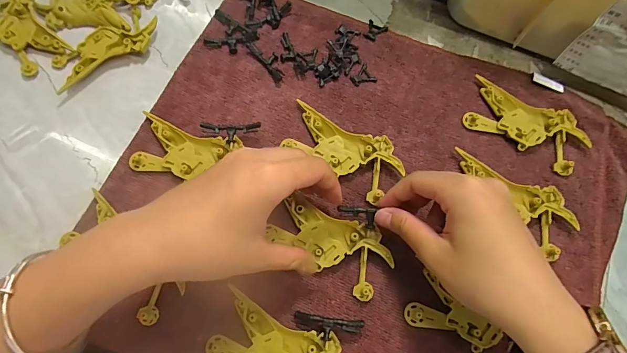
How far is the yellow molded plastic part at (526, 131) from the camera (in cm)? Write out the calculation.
Endpoints: (479, 91), (591, 146)
Physical size: about 10.8 cm
Apparent size = sqrt((591 - 479)^2 + (146 - 91)^2) = 125 px
Focal length: about 370 px
Distance from the camera = focal length * physical size / apparent size = 370 * 10.8 / 125 = 32.0 cm
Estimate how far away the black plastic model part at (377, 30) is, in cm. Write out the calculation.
Endpoints: (368, 22), (388, 30)
Physical size: about 2.0 cm
Apparent size = sqrt((388 - 368)^2 + (30 - 22)^2) = 22 px
Distance from the camera = focal length * physical size / apparent size = 370 * 2.0 / 22 = 33.6 cm
